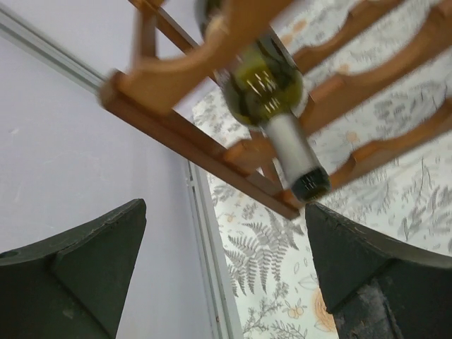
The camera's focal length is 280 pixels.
What's the remaining forward stroke to the bottle?
=> 0.124 metres
What's the remaining forward stroke to the scalloped rail at (361, 12)?
=> 0.333 metres
How much left-right adjustment before the fingers are lined up with the bottle?
=> Right: 0.030 metres
How far should you strafe to line up with the scalloped rail at (361, 12)?
=> Right: 0.187 metres
